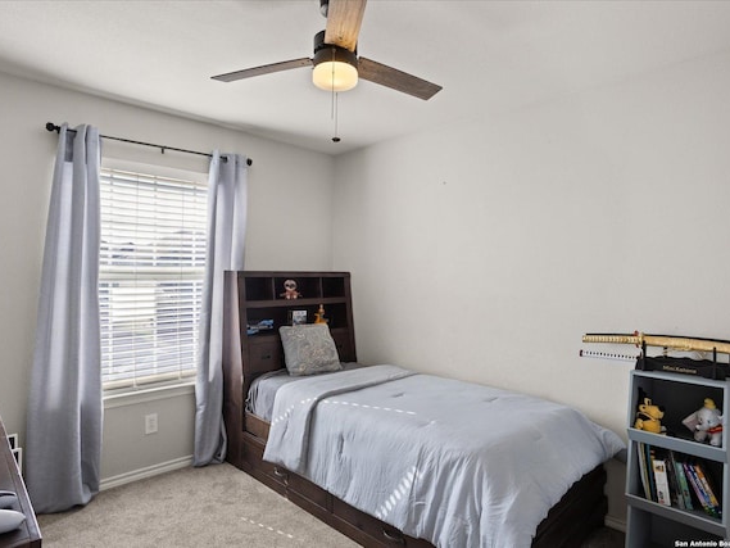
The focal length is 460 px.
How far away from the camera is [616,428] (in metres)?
2.44

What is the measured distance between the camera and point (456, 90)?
2665 mm

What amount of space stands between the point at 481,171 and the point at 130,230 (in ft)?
7.95

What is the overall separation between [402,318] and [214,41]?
2.28 metres

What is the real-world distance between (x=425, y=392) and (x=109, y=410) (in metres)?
2.04

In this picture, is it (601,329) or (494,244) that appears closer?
(601,329)

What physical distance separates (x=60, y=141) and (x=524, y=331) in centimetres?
301

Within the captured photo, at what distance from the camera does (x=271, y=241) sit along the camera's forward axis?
3.80 metres

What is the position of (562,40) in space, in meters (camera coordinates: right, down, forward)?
(0.91, -1.07, 2.07)

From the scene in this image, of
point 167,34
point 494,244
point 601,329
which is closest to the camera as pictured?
point 167,34

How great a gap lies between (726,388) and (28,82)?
153 inches

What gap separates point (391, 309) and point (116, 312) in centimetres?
197

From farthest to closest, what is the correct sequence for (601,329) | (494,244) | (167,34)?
(494,244), (601,329), (167,34)

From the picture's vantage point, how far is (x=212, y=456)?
3.30 metres

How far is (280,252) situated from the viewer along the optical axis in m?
3.86

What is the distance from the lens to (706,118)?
7.20 feet

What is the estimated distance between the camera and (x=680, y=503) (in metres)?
2.01

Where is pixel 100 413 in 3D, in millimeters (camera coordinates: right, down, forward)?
(-1622, 859, 2847)

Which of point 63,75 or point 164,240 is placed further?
point 164,240

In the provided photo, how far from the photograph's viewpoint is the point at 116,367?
3.07m

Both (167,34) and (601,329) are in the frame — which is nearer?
(167,34)

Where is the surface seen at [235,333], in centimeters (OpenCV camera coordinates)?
(-91, 42, 325)

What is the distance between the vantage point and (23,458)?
8.62 feet
